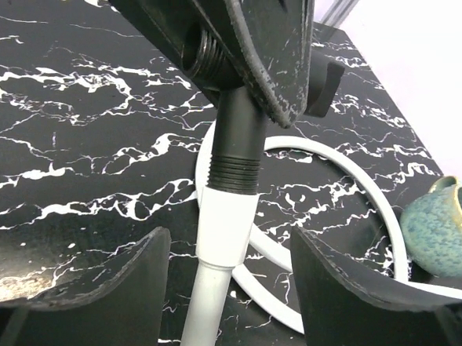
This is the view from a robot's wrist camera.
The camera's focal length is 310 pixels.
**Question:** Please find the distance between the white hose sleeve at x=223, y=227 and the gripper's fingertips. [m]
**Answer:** 0.034 metres

